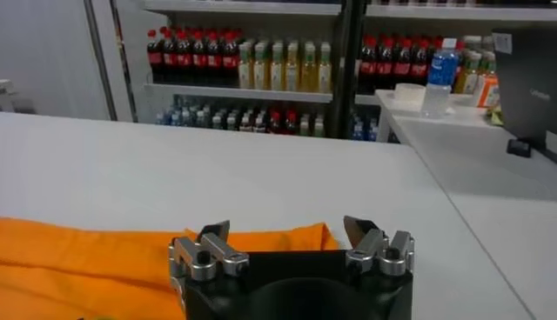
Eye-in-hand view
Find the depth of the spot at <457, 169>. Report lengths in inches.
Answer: 20.7 inches
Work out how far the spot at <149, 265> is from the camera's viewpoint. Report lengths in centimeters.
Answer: 29.3 centimeters
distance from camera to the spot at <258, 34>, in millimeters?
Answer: 1512 millimeters
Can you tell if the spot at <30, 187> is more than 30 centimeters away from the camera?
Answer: yes
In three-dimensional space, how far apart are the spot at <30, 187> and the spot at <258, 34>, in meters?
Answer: 1.323 meters
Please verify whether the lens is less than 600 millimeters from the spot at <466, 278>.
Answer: yes
